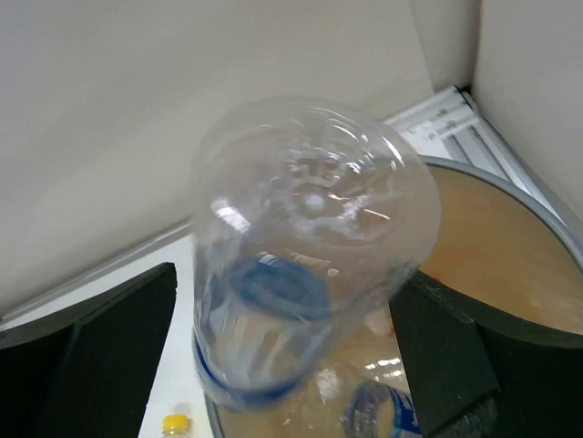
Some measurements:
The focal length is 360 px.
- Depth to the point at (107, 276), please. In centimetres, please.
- 75.0 centimeters
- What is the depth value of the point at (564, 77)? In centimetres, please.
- 35.3 centimeters
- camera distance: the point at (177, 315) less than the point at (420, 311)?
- nope
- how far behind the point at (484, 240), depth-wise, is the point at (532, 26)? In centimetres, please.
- 11.7 centimeters
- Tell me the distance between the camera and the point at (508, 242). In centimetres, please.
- 22.9 centimeters
